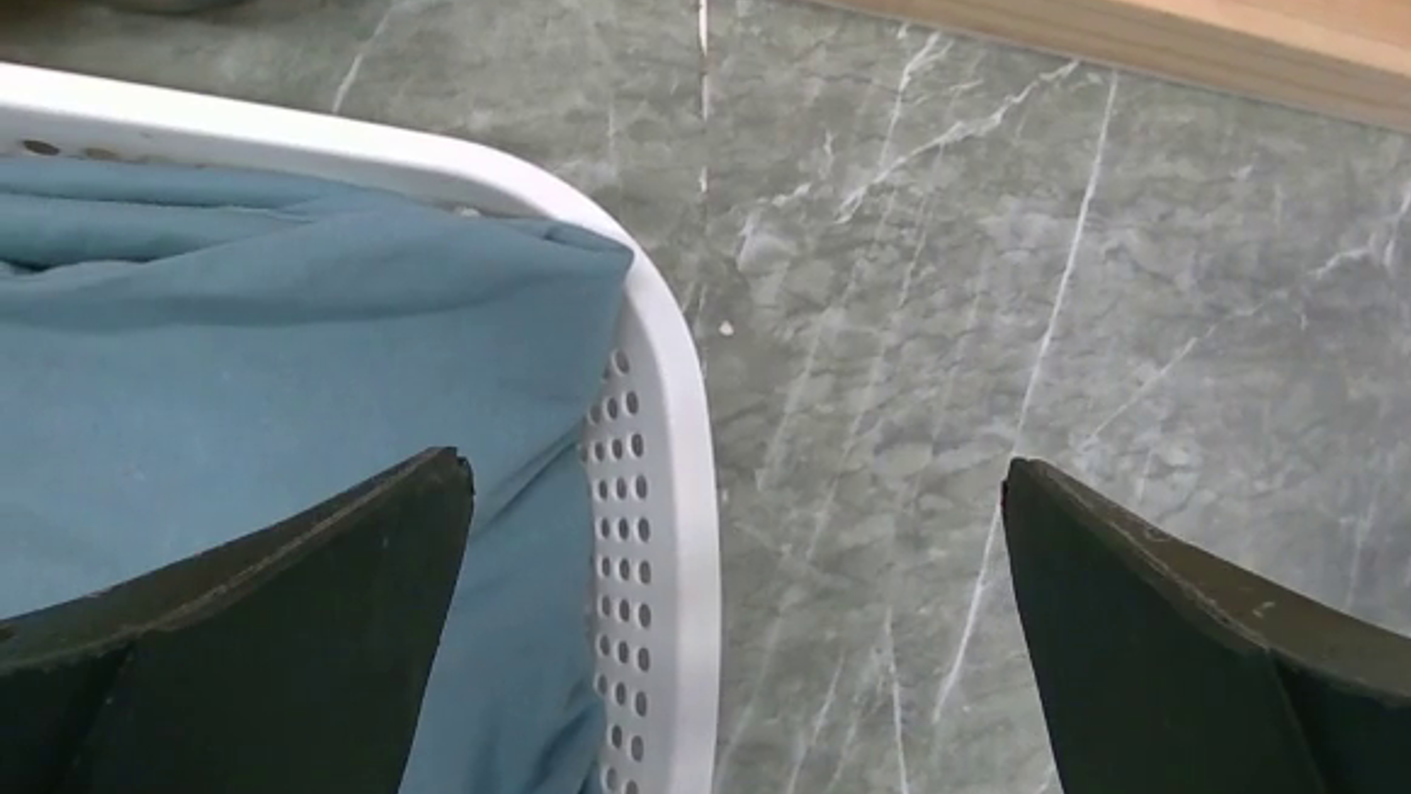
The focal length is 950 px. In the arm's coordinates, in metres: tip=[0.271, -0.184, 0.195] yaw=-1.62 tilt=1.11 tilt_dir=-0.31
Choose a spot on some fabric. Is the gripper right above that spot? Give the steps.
Fabric: at (234, 343)
Going straight down, the gripper lands at: (531, 495)
Error right in the image ≈ -0.078 m
Error up in the image ≈ 0.034 m
Image right, in the arm's axes = (cos(yaw), sin(yaw)) = (cos(-1.62), sin(-1.62)) = (-0.049, -0.999)
Image up, in the arm's axes = (-sin(yaw), cos(yaw)) = (0.999, -0.049)
Move = error right × image right + error up × image up = -0.078 × (-0.049, -0.999) + 0.034 × (0.999, -0.049) = (0.038, 0.076) m
New position = tip + move = (0.271, -0.184) + (0.038, 0.076) = (0.309, -0.108) m
Length of the move = √(0.038² + 0.076²) = 0.085 m
Lined up (within 0.02 m)? 0.085 ≥ 0.02, so no
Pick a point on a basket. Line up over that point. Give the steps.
Basket: at (644, 435)
Going straight down, the gripper lands at: (531, 495)
Error right in the image ≈ 0.022 m
Error up in the image ≈ 0.016 m
Image right, in the arm's axes = (cos(yaw), sin(yaw)) = (cos(-1.62), sin(-1.62)) = (-0.049, -0.999)
Image up, in the arm's axes = (-sin(yaw), cos(yaw)) = (0.999, -0.049)
Move = error right × image right + error up × image up = 0.022 × (-0.049, -0.999) + 0.016 × (0.999, -0.049) = (0.015, -0.023) m
New position = tip + move = (0.271, -0.184) + (0.015, -0.023) = (0.286, -0.207) m
Length of the move = √(0.015² + (-0.023)²) = 0.027 m
Lined up before the move (within 0.02 m)? 0.027 ≥ 0.02, so no
